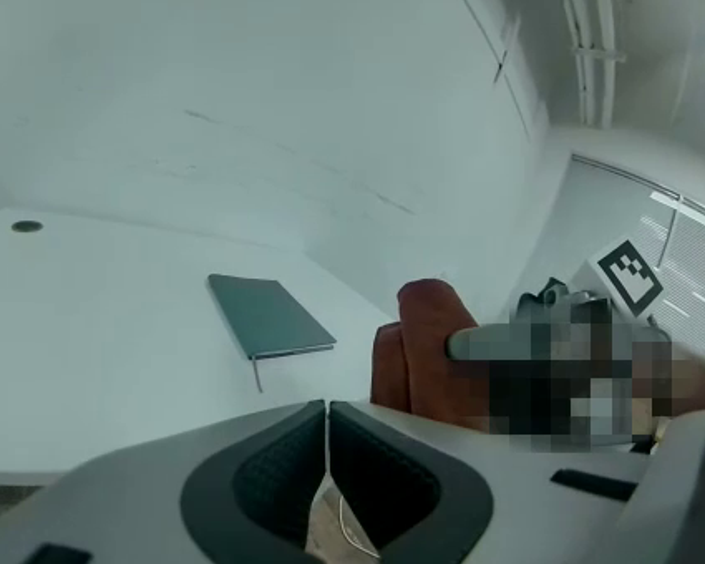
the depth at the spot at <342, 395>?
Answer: 31.0 centimetres.
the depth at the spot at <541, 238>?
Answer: 222.4 centimetres.
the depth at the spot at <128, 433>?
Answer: 13.8 centimetres.
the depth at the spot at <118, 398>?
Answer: 15.8 centimetres.
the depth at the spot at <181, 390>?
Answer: 20.6 centimetres.
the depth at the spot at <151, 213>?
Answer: 53.2 centimetres.
